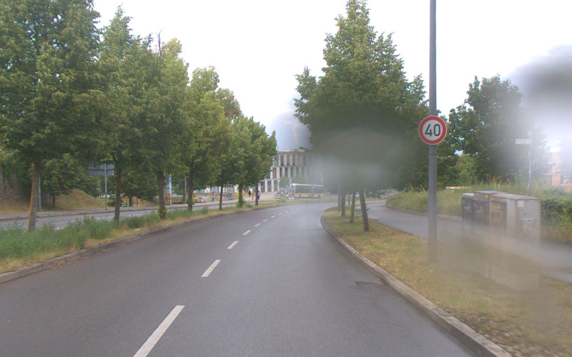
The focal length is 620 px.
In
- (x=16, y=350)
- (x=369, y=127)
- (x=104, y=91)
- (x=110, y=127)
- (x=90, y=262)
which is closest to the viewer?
(x=16, y=350)

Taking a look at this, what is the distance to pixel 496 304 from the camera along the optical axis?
816cm

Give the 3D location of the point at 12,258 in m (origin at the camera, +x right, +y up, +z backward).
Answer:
(-5.50, -1.54, -12.42)

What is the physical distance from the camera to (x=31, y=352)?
5.81m

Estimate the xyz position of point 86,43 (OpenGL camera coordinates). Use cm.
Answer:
(-471, 303, -1470)

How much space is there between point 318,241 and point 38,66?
33.1 ft

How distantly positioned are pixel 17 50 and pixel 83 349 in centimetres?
1005

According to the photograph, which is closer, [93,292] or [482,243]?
[93,292]

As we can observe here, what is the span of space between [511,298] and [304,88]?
51.0 feet

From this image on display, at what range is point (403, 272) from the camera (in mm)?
11534

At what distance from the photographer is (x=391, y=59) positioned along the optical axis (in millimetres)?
22565

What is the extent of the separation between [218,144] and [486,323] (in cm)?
3064

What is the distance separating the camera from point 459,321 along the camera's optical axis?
281 inches

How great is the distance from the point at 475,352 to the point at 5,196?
1704 inches

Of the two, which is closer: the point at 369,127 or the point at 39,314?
the point at 39,314

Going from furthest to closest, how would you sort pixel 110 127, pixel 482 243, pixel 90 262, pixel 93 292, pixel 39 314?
pixel 110 127 > pixel 90 262 > pixel 482 243 > pixel 93 292 > pixel 39 314

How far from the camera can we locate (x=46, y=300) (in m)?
8.89

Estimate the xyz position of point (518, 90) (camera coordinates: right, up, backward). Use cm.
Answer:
(1493, 536, -3987)

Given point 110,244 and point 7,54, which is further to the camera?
point 110,244

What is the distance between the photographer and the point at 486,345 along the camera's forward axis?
6.07 m

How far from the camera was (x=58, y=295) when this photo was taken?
9181 mm

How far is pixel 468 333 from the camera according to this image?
6.55 meters

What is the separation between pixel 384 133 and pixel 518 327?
1466 cm
